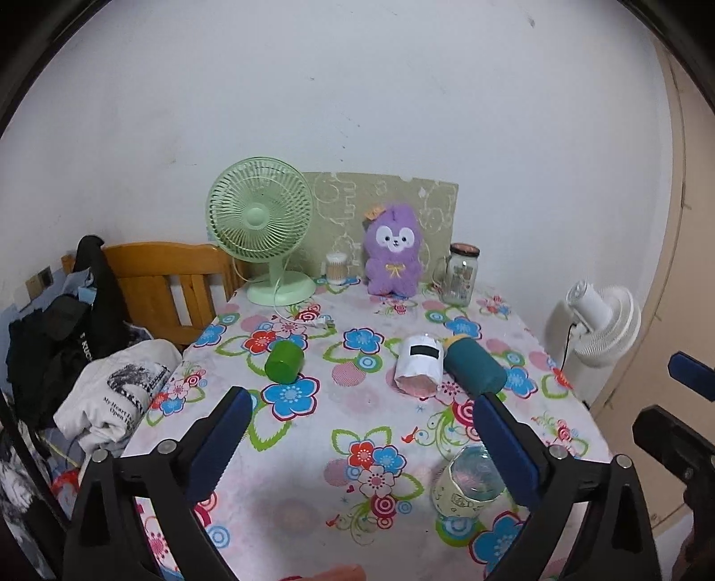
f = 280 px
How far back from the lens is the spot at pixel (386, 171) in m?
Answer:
0.624 m
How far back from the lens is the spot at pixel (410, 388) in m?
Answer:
0.382 m
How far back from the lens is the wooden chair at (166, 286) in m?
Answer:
0.732 m
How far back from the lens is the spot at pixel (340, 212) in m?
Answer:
0.678 m
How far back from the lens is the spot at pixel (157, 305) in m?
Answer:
0.761 m
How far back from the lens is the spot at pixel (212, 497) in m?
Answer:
0.223 m
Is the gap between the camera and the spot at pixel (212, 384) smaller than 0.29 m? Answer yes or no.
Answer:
No
